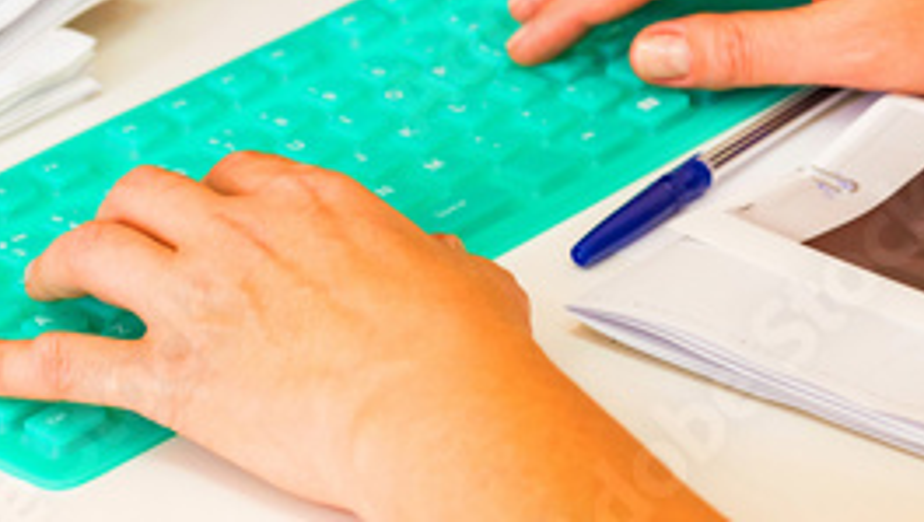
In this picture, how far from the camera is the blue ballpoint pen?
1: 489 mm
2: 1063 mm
2
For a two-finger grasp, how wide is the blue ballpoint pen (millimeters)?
11 mm.
